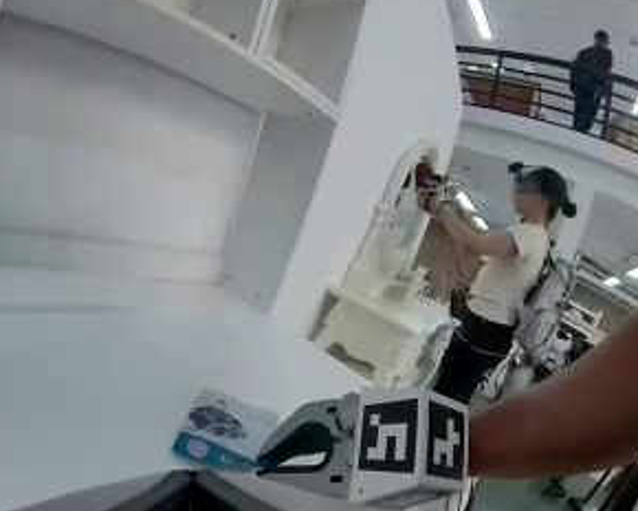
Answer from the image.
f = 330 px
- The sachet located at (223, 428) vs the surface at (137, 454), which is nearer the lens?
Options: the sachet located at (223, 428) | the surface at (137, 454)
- the surface at (137, 454)
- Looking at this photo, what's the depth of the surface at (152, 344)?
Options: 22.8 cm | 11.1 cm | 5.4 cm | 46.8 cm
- 46.8 cm
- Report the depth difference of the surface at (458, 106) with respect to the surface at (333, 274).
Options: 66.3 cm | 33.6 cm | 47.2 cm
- 66.3 cm
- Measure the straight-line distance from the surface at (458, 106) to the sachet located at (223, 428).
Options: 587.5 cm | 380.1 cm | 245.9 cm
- 245.9 cm
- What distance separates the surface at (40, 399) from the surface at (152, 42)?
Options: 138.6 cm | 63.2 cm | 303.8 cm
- 63.2 cm
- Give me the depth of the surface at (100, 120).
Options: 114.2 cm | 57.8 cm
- 57.8 cm
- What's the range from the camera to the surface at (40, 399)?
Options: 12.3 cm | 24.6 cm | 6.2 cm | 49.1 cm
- 24.6 cm
